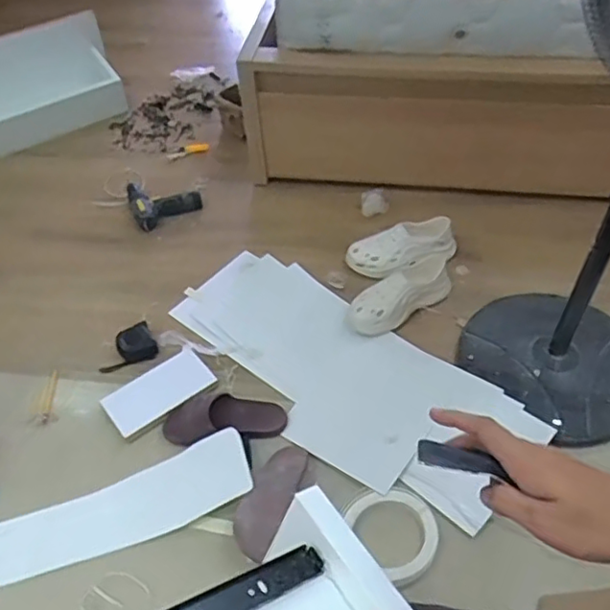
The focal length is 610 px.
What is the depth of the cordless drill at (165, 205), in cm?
174.8
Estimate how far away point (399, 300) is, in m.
1.390
